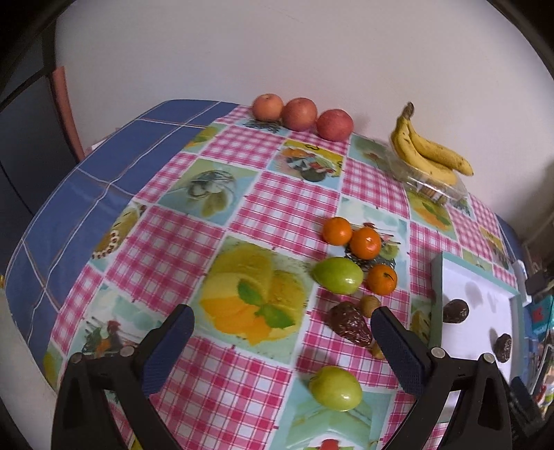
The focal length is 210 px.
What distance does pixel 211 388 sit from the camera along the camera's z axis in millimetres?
155

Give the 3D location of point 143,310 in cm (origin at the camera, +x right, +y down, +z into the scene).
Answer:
(-14.6, 7.1, 18.5)

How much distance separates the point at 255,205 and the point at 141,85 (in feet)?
2.236

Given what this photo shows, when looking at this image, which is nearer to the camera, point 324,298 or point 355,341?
point 355,341

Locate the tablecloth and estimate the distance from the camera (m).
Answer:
(287, 204), 0.285 m

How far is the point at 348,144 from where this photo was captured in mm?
409

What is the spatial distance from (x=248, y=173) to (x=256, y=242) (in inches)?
4.87

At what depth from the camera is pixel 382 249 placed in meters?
0.264

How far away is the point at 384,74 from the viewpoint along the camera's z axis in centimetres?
30.9

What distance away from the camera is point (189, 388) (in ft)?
0.496

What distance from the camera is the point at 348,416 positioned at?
0.149 m

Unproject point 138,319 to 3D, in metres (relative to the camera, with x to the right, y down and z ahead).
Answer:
(-0.150, 0.080, 0.178)

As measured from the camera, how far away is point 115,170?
294mm

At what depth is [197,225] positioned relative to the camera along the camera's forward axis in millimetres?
250

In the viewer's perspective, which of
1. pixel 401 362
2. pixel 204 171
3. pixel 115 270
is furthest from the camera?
pixel 204 171

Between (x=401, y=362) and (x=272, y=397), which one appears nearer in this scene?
(x=401, y=362)

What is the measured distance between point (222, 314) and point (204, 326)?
0.075ft

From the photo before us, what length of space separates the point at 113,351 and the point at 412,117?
65.9 cm
